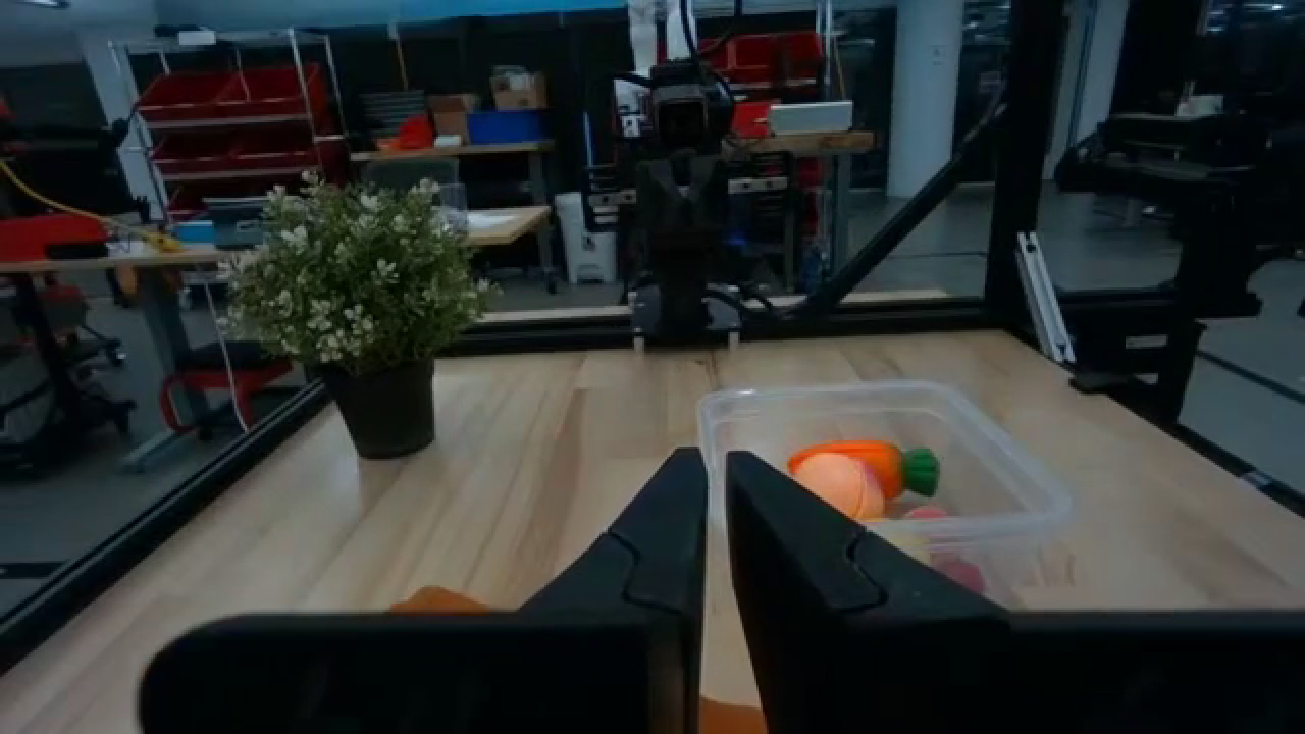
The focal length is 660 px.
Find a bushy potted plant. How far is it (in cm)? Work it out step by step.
Pixel: (359, 294)
Edges: (242, 259), (451, 340)
Size in the image = sqrt((451 - 242)^2 + (340 - 259)^2) = 224 px
Physical size ≈ 16.0 cm
Distance = focal length * physical size / size in the image = 660 * 16.0 / 224 = 47.1 cm
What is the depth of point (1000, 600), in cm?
34.3
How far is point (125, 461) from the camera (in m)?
2.649
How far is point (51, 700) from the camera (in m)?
0.317
